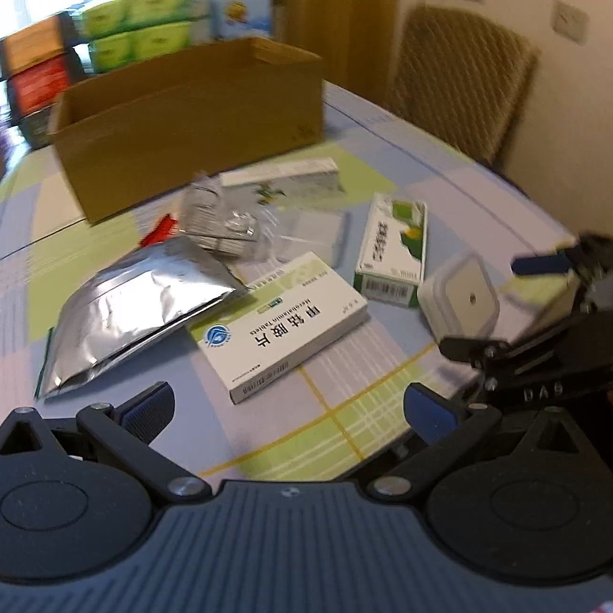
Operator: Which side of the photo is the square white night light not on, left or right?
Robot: left
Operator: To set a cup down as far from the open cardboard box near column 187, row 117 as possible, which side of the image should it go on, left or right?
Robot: right
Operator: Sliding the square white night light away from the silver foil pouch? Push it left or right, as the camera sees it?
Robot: right
